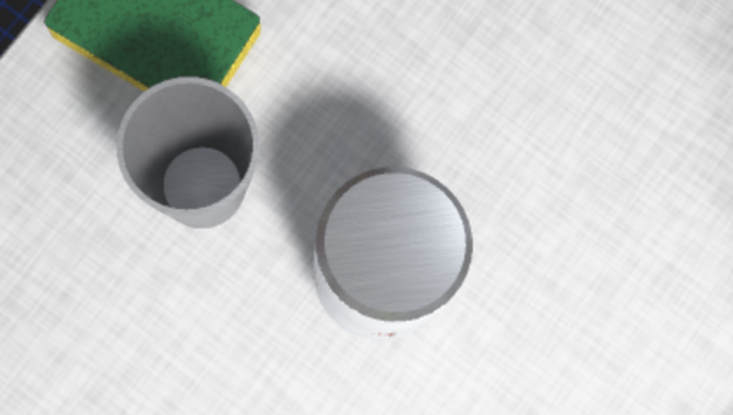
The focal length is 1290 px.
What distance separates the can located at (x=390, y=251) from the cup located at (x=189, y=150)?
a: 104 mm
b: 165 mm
b: 165 mm
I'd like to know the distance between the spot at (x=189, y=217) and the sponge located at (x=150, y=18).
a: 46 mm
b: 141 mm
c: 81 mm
b: 141 mm
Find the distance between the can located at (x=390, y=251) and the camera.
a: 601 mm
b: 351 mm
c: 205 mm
a: 601 mm
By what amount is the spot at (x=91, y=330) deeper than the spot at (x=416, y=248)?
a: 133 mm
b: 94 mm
b: 94 mm
